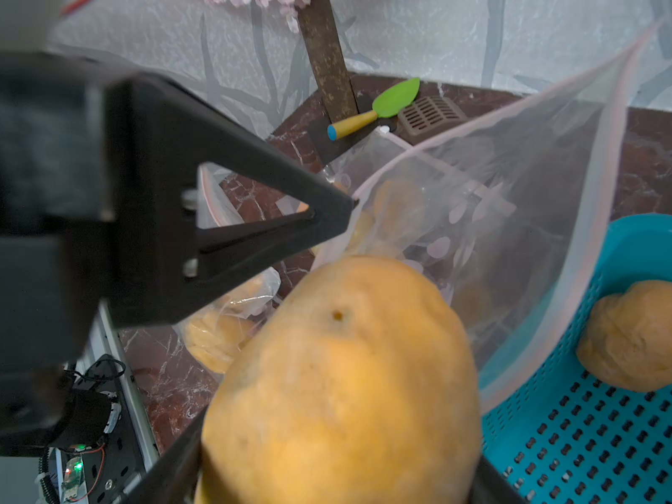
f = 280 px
Q1. If I drew a straight line from the spot at pixel column 361, row 318 to the spot at pixel column 515, row 401, how long would it be, in millimeters?
A1. 233

Q2. Need depth of the spot at pixel column 82, row 416 from the camera. I need it in millimeters.
A2. 340

Q3. Tell me the distance from the viewpoint to the spot at pixel column 361, row 318. I need it in millimeters.
A3. 70

Q4. The spot at pixel column 328, row 45 or the spot at pixel column 617, row 239: which one is nearer the camera?
A4. spot at pixel column 617, row 239

